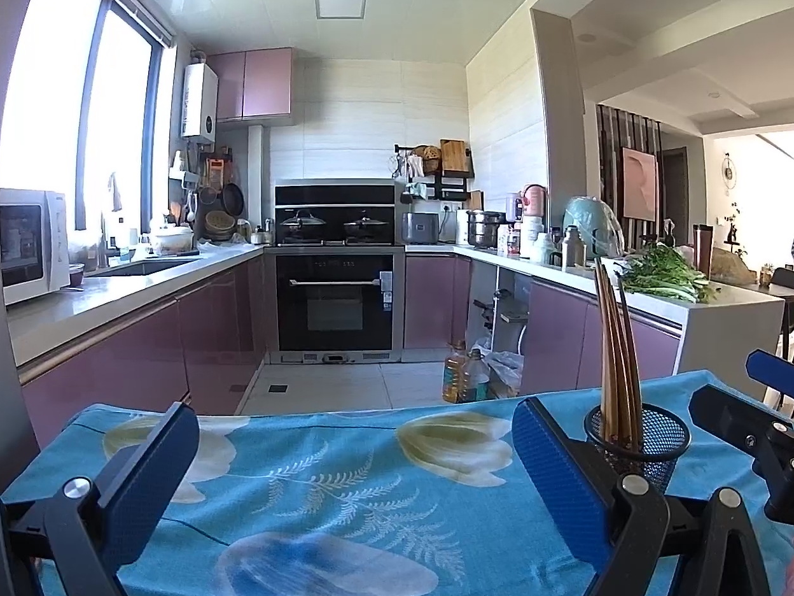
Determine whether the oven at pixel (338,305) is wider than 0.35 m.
Yes
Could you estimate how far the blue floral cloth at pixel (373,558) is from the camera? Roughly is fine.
0.2 m
